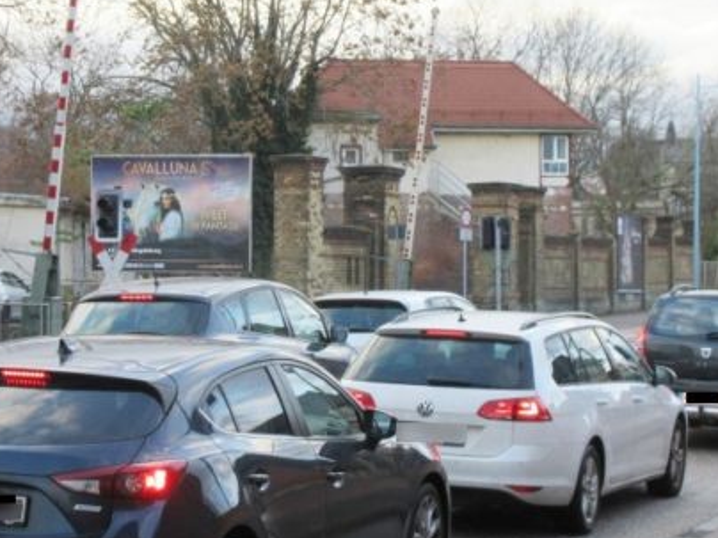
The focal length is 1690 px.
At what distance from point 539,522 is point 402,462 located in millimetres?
3852

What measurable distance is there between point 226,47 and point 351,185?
597cm

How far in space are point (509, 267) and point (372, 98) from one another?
612 centimetres

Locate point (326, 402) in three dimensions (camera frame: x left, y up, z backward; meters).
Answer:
(0.17, -0.67, -8.52)

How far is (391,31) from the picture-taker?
45432 millimetres

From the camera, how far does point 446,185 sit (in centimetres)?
6216

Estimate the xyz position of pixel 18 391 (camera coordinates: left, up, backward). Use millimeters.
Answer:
(1460, -527, -7209)

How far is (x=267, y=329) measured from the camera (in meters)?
15.7

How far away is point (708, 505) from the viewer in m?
13.7

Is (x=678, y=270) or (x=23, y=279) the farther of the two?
(x=678, y=270)

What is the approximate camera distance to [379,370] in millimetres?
11786

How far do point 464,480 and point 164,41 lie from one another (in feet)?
113

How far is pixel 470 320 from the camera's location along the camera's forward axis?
12.1m

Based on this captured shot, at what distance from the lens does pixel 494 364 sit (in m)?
11.6

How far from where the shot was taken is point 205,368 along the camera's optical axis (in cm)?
754

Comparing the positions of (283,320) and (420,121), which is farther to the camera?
(420,121)

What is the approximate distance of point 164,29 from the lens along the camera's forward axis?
145 ft

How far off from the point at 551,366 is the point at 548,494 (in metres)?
0.89

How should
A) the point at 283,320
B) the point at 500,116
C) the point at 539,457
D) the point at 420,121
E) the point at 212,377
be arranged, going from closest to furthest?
the point at 212,377, the point at 539,457, the point at 283,320, the point at 420,121, the point at 500,116

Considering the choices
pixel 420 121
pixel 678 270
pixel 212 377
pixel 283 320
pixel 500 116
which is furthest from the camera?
pixel 500 116

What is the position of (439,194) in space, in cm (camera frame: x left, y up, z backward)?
(-278, 257, -5854)

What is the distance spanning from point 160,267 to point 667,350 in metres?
16.5

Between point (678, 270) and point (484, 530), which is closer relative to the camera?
point (484, 530)
